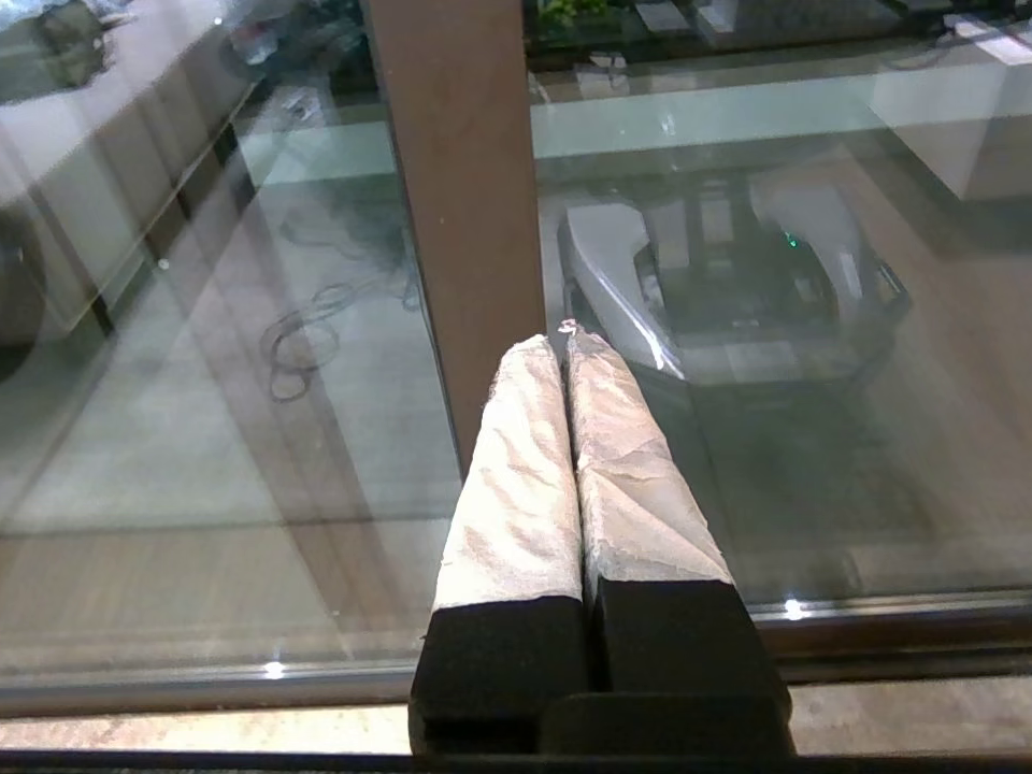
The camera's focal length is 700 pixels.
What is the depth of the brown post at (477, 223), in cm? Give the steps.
True size ≈ 8.7 cm
Opposite edges: (411, 237), (538, 211)
Size in pixels = √((538 - 411)² + (237 - 211)²) = 130 px
Distance from the camera = focal length · true size / size in pixels = 700 · 8.7 / 130 = 46.8 cm
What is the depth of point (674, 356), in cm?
62.0
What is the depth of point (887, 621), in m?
0.967
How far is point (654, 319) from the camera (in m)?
0.589
